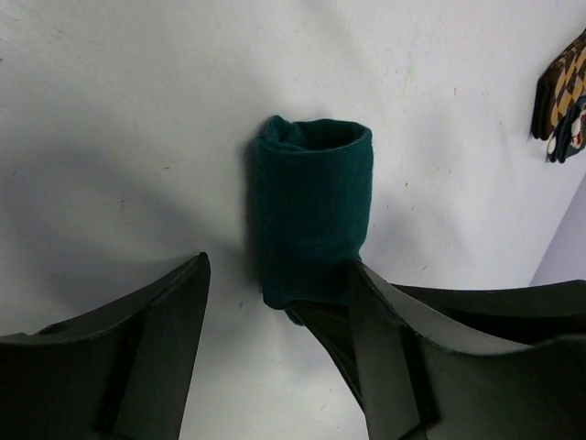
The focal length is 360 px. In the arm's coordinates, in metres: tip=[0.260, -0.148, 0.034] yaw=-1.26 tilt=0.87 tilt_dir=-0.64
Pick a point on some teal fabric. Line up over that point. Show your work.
Teal fabric: pixel (314, 165)
Spot straight below the gripper: (257, 253)
Error right in the picture ≈ 0.012 m
Error up in the picture ≈ 0.041 m
Picture right, in the arm's axes = (cos(yaw), sin(yaw)) = (cos(-1.26), sin(-1.26)) = (0.306, -0.952)
Picture up, in the arm's axes = (-sin(yaw), cos(yaw)) = (0.952, 0.306)
Move = error right × picture right + error up × picture up = 0.012 × (0.306, -0.952) + 0.041 × (0.952, 0.306) = (0.043, 0.001) m
Goal = tip + move = (0.260, -0.148) + (0.043, 0.001) = (0.303, -0.147) m
Distance to move = √(0.043² + 0.001²) = 0.043 m
Lined up before the move (within 0.02 m)? 0.043 ≥ 0.02, so no
